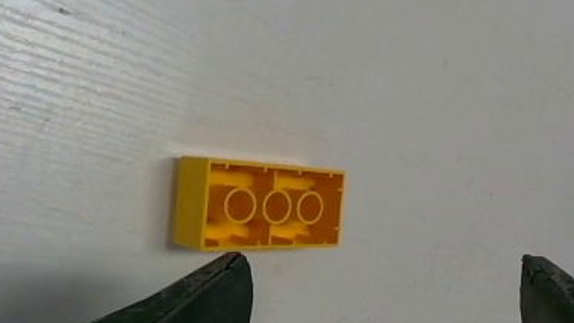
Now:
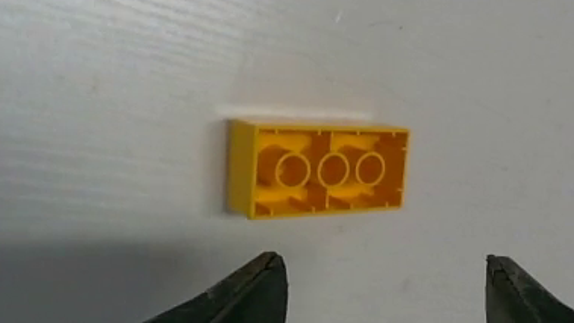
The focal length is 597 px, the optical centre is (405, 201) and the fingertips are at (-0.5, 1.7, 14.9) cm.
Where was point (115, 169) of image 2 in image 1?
[64, 201]
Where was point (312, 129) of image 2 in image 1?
[259, 166]
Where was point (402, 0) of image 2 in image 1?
[333, 59]
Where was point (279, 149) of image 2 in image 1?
[225, 186]
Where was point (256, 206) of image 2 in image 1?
[205, 238]
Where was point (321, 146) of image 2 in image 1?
[266, 183]
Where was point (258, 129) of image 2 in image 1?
[210, 163]
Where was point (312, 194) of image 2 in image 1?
[254, 232]
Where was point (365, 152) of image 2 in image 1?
[305, 191]
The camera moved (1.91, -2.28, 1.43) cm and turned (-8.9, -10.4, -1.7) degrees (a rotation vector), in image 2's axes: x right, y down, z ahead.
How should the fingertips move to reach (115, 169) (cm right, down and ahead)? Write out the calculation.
In image 1: (64, 201)
Lens distortion: small
Corrected for the turn = (64, 201) rotated by (8.9, 10.4, 1.7) degrees = (194, 103)
Disparity in x = 194 - 115 = 79 px
Pixels from centre = 194 - 405 = -211 px
Depth = (focal length · move right - pixels from centre · move ahead) / disparity = (597 · 1.91 - (-211) · 1.43) / 79 = (1140.27 - (-301.73)) / 79 = 1442 / 79 = 18.3 cm
Right of the camera = (x - centre x) · depth / focal length = (115 - 405) · 18.3 / 597 = -8.9 cm
Down from the camera = (y - centre y) · depth / focal length = (169 - 201) · 18.3 / 597 = -1.0 cm
Offset = (right, down, depth) - fingertips = (-8.9, -1.0, 18.3) - (-0.5, 1.7, 14.9) = (-8.4, -2.7, 3.4) cm
Between the fingers? no
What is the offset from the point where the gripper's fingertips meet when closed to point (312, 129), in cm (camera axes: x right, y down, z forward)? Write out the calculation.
In image 1: (259, 166)
Lens distortion: small
Corrected for the turn = (259, 166) rotated by (8.9, 10.4, 1.7) degrees = (371, 71)
Disparity in x = 371 - 312 = 59 px
Pixels from centre = 371 - 405 = -34 px
Depth = (focal length · move right - pixels from centre · move ahead) / disparity = (597 · 1.91 - (-34) · 1.43) / 59 = (1140.27 - (-48.62)) / 59 = 1188.89 / 59 = 20.2 cm
Right of the camera = (x - centre x) · depth / focal length = (312 - 405) · 20.2 / 597 = -3.1 cm
Down from the camera = (y - centre y) · depth / focal length = (129 - 201) · 20.2 / 597 = -2.4 cm
Offset = (right, down, depth) - fingertips = (-3.1, -2.4, 20.2) - (-0.5, 1.7, 14.9) = (-2.6, -4.1, 5.3) cm
Between the fingers? no
